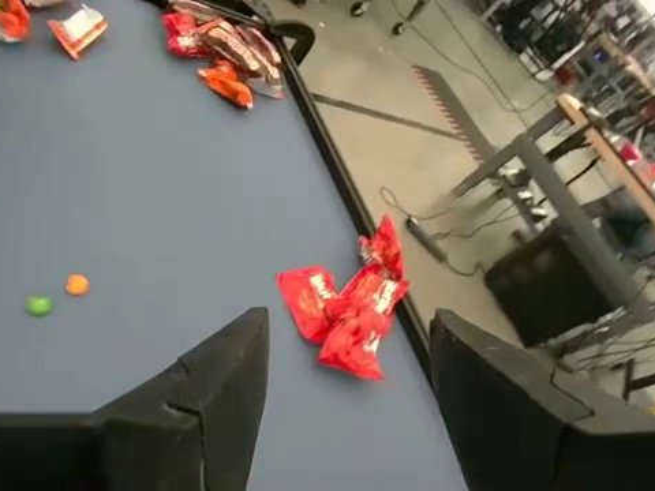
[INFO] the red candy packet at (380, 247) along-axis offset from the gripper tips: 405 millimetres
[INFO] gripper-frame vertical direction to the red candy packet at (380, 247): down
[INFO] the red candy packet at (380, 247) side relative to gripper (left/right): right
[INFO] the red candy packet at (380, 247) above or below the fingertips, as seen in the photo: above
